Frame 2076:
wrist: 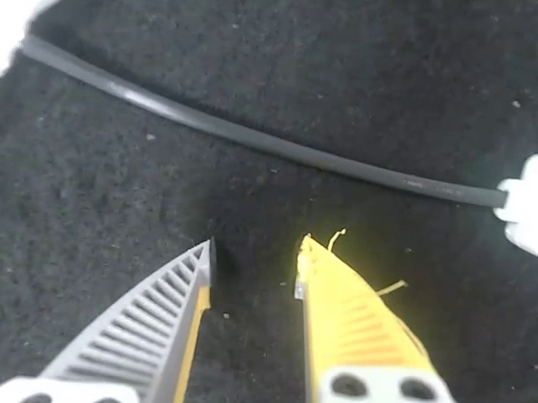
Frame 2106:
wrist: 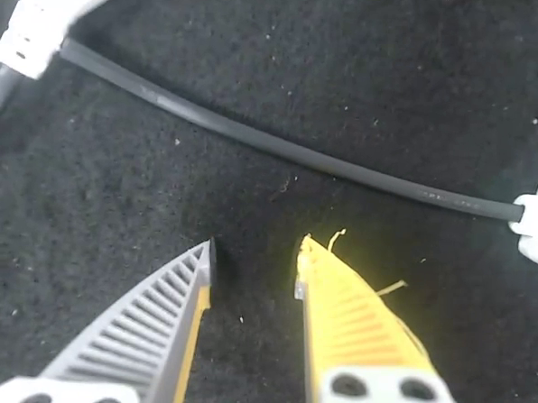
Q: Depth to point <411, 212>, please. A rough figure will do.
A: The distance between the camera and point <411, 212> comes out to 13 cm.
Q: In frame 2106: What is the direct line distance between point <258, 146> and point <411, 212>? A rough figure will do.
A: The direct distance between point <258, 146> and point <411, 212> works out to 5 cm.
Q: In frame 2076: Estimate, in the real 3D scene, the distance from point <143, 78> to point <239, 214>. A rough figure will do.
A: Between point <143, 78> and point <239, 214>, the distance is 5 cm.
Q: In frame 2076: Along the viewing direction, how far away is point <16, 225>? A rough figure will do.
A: The image puts point <16, 225> at a depth of 11 cm.
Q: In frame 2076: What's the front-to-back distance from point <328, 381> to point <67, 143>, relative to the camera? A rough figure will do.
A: Relative to point <328, 381>, point <67, 143> is further back by 4 cm.
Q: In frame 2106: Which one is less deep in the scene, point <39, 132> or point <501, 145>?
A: Point <39, 132> and point <501, 145> differ in depth, and the closer of them is point <39, 132>.
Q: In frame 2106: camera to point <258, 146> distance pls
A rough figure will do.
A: The distance between the lens and point <258, 146> is 12 cm.
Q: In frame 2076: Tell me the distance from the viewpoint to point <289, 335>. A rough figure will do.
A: The camera sees point <289, 335> at a depth of 13 cm.
